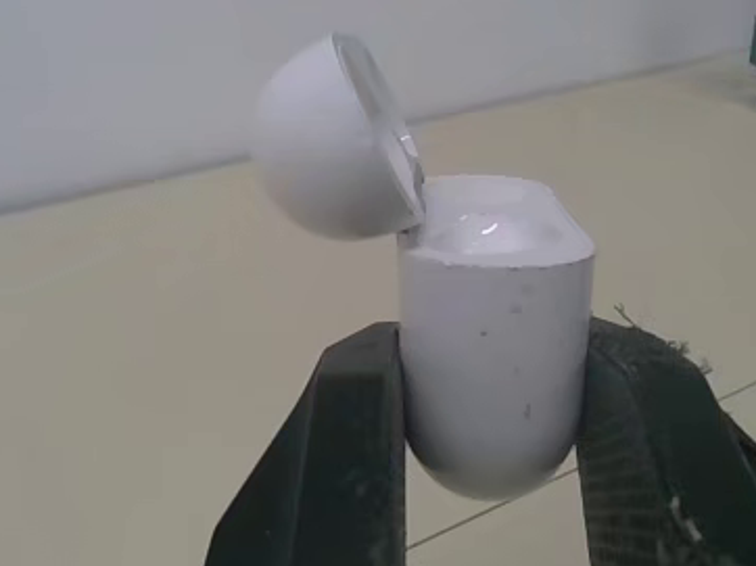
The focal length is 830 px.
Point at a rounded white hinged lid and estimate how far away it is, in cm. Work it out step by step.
Location: (335, 153)
Endpoints: (293, 58), (371, 236)
Apparent size = √((371 - 293)² + (236 - 58)²) = 194 px
True size ≈ 1.9 cm
Distance from the camera = focal length · true size / apparent size = 830 · 1.9 / 194 = 8.1 cm
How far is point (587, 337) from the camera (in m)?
0.085
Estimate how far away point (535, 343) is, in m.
0.080
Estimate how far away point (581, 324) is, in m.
0.083
